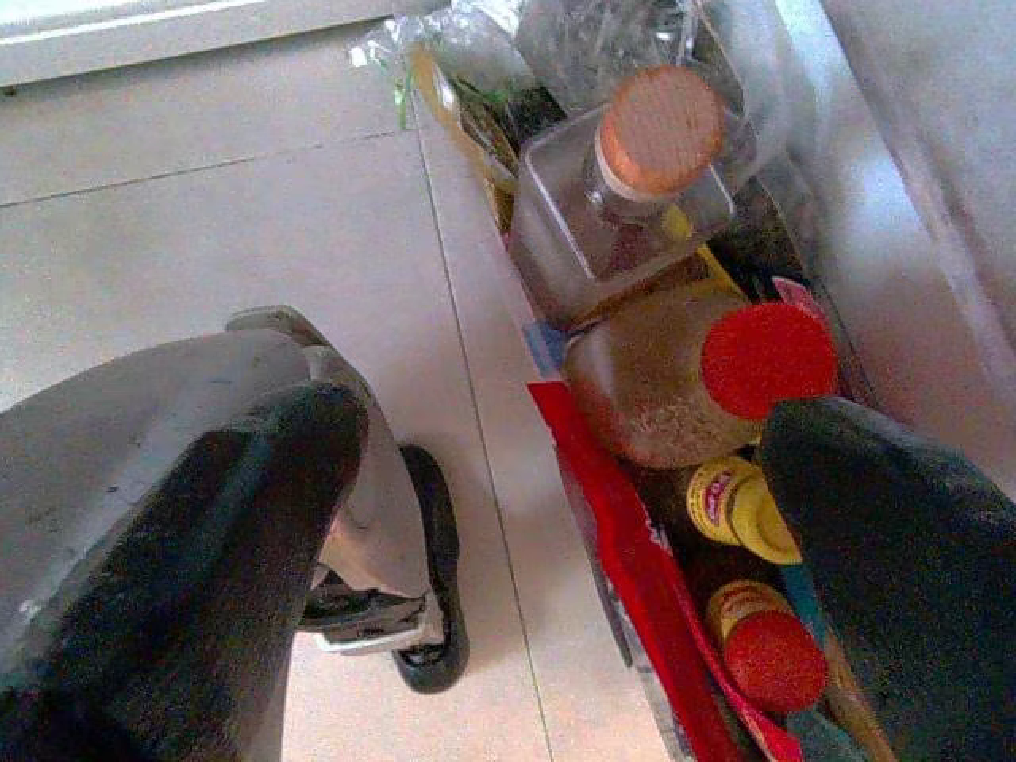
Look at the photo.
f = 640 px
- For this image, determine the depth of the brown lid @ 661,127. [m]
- It's about 0.155 m away.
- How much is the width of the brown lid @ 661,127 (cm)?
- 2.8 cm
